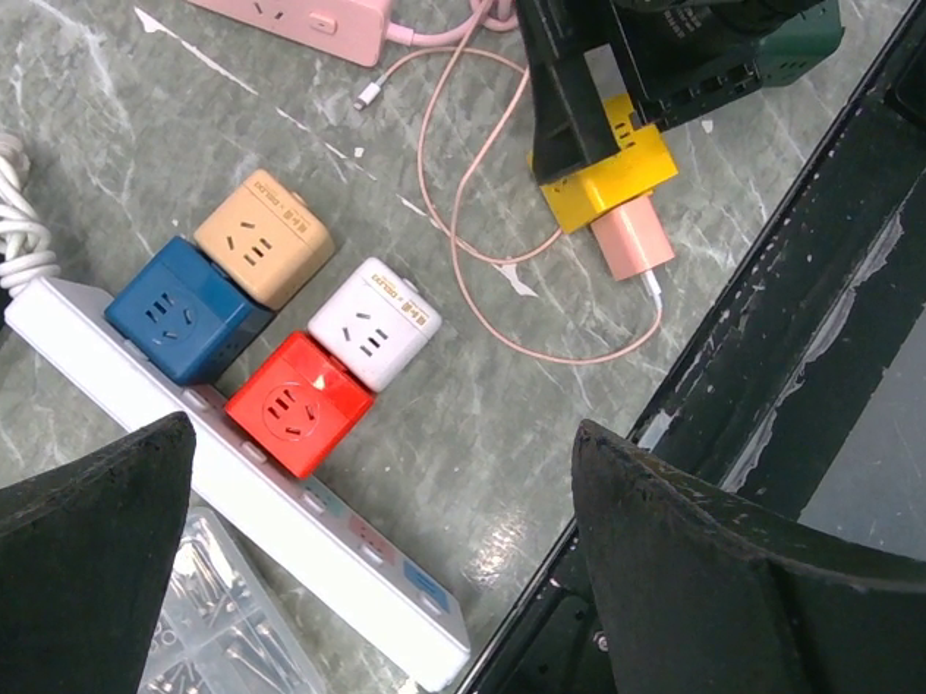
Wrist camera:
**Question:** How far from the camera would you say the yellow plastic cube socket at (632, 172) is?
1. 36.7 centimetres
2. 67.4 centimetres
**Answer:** 1

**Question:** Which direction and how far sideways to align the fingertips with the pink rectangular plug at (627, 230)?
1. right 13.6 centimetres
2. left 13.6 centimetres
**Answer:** 1

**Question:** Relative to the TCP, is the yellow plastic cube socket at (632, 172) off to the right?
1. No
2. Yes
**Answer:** 2

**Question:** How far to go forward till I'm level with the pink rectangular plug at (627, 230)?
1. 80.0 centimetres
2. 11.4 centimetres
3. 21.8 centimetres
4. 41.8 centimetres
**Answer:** 3

